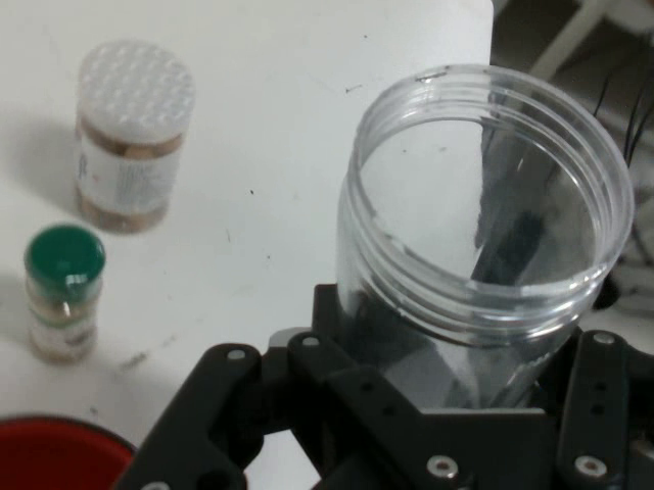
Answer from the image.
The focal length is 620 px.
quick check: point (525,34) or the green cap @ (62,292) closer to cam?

The green cap @ (62,292).

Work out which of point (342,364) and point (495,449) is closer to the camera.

Point (495,449).

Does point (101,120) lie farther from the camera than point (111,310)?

No.

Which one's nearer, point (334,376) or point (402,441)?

Point (402,441).

